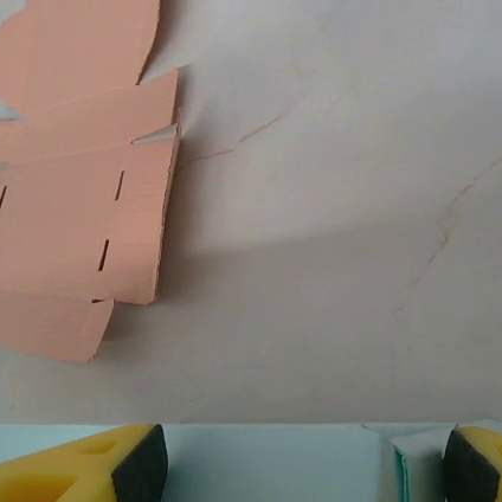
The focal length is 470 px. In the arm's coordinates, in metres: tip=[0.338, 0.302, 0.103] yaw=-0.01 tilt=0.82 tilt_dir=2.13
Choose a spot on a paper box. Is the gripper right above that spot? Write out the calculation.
Paper box: at (281, 499)
Going straight down, the gripper lands at: (307, 450)
Error right in the image ≈ 0.000 m
Error up in the image ≈ -0.007 m
Image right, in the arm's axes = (cos(yaw), sin(yaw)) = (cos(-0.01), sin(-0.01)) = (1.000, -0.010)
Image up, in the arm's axes = (-sin(yaw), cos(yaw)) = (0.010, 1.000)
Move = error right · image right + error up · image up = 0.000 · (1.000, -0.010) + (-0.007) · (0.010, 1.000) = (0.000, -0.007) m
Target = tip + move = (0.338, 0.302) + (0.000, -0.007) = (0.338, 0.295) m
Distance to move = √(0.000² + (-0.007)²) = 0.007 m
Lined up (within 0.02 m)? 0.007 < 0.02, so yes
